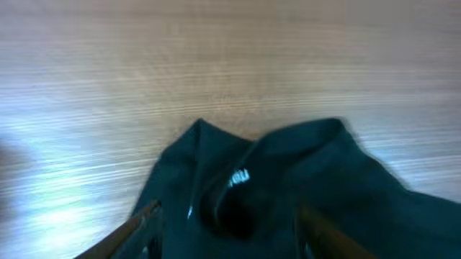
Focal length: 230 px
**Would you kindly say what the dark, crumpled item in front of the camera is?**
A piece of dark fabric

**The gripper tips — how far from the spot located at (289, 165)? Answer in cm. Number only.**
9.6

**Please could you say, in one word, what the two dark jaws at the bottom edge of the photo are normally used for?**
Gripping

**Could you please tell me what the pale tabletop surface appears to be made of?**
Wood or wood-look laminate

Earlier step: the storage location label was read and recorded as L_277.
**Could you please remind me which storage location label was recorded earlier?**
L_277

